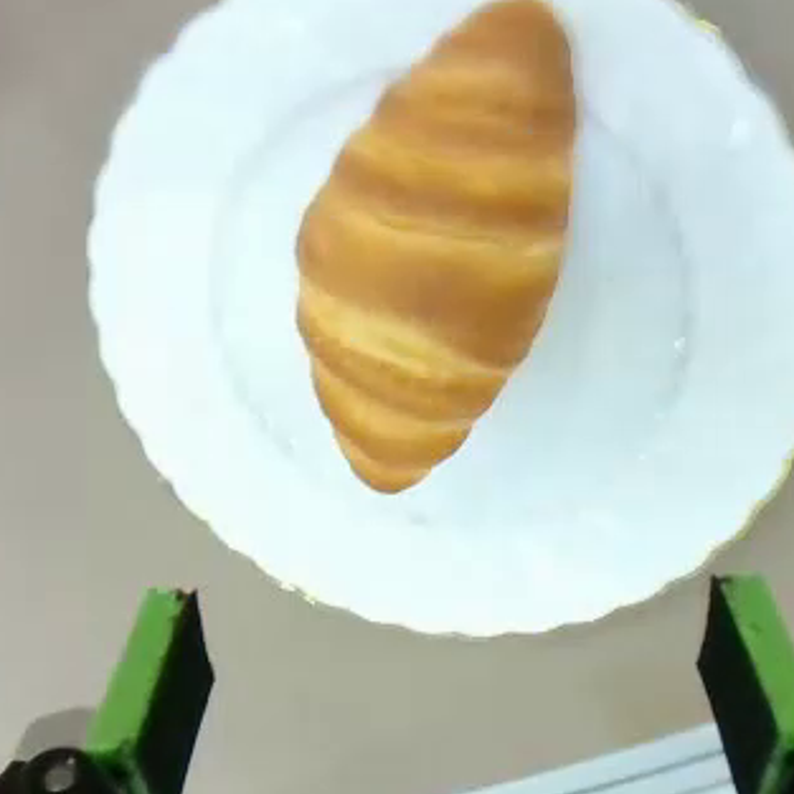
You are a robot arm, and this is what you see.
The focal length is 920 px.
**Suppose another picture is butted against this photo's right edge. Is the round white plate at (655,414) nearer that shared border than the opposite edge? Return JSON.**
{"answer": "yes"}

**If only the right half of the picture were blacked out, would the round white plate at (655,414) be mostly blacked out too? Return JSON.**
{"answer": "yes"}

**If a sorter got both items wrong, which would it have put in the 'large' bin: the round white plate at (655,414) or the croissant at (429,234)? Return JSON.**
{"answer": "the croissant"}

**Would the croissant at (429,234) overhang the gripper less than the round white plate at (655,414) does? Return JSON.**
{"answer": "yes"}

